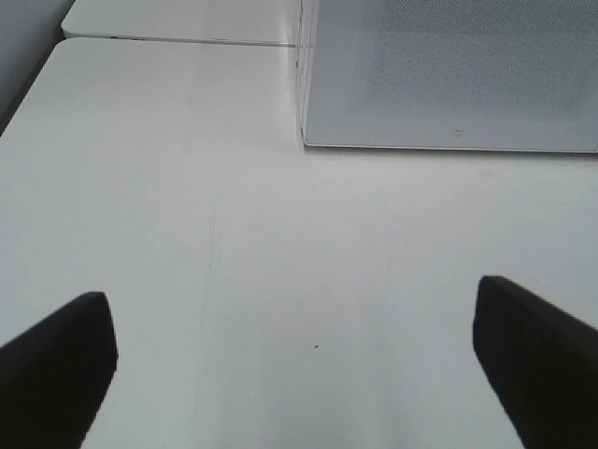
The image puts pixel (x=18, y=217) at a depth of 45 centimeters.
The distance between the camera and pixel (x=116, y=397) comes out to 34 centimeters.
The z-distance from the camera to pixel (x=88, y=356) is 11 centimeters.
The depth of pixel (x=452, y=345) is 39 centimeters.
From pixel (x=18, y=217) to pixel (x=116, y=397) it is 22 centimeters.
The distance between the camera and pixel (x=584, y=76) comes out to 47 centimeters.
